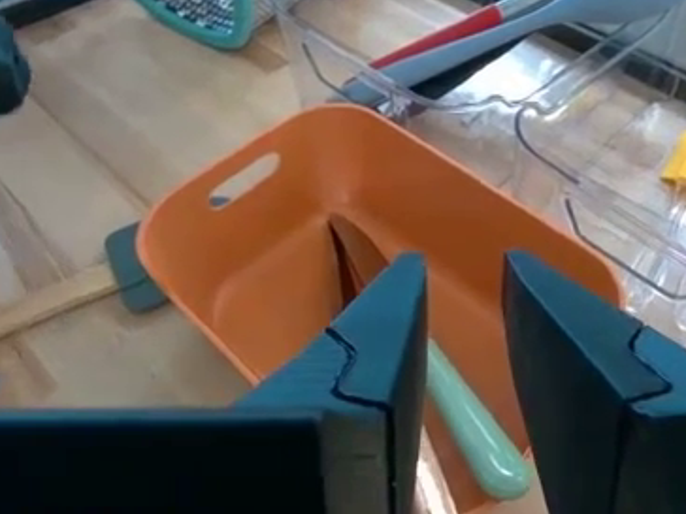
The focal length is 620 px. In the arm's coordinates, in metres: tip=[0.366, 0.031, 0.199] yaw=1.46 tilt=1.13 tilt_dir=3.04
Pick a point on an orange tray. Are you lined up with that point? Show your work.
Orange tray: at (289, 221)
Spot straight below the gripper: (455, 504)
Gap right in the picture: about -0.092 m
Gap up in the picture: about 0.175 m
Picture right, in the arm's axes = (cos(yaw), sin(yaw)) = (cos(1.46), sin(1.46)) = (0.111, 0.994)
Picture up, in the arm's axes = (-sin(yaw), cos(yaw)) = (-0.994, 0.111)
Move = gap right * picture right + gap up * picture up = -0.092 * (0.111, 0.994) + 0.175 * (-0.994, 0.111) = (-0.184, -0.072) m
Target = tip + move = (0.366, 0.031) + (-0.184, -0.072) = (0.182, -0.041) m
Length of the move = sqrt((-0.184)^2 + (-0.072)^2) = 0.198 m
Lined up (within 0.02 m)? 0.198 >= 0.02, so no
